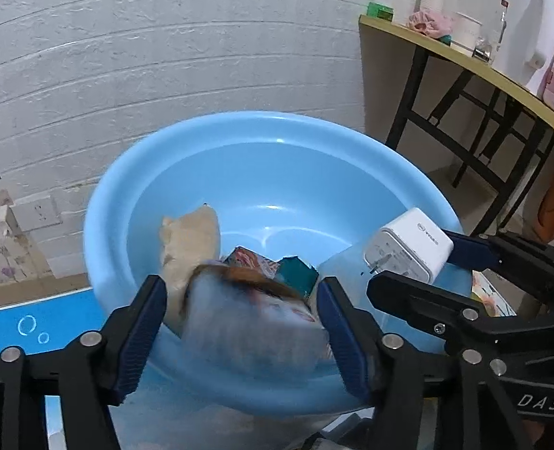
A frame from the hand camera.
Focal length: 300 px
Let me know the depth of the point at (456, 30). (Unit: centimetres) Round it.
42 centimetres.
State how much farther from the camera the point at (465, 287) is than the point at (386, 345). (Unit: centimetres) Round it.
7 centimetres.
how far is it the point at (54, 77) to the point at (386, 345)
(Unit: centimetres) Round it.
60 centimetres.
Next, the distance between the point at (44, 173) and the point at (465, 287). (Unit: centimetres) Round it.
70 centimetres.
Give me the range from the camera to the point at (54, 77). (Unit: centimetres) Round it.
37 centimetres.
